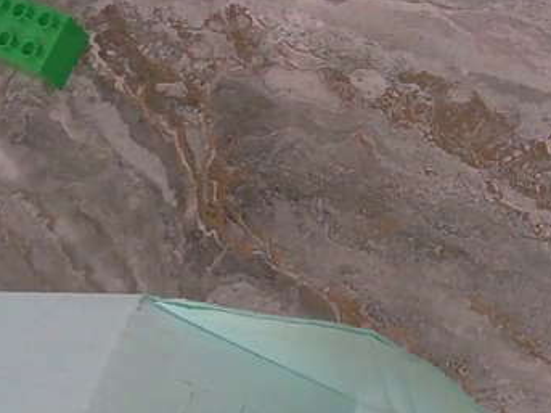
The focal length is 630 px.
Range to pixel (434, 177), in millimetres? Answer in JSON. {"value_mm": 266}
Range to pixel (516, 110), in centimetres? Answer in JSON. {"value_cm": 26.6}
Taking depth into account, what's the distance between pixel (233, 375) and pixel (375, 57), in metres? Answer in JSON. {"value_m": 0.203}
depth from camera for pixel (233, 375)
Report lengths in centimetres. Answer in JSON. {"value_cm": 11.9}
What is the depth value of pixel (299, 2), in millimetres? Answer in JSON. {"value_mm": 306}
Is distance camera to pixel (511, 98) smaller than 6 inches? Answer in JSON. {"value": false}
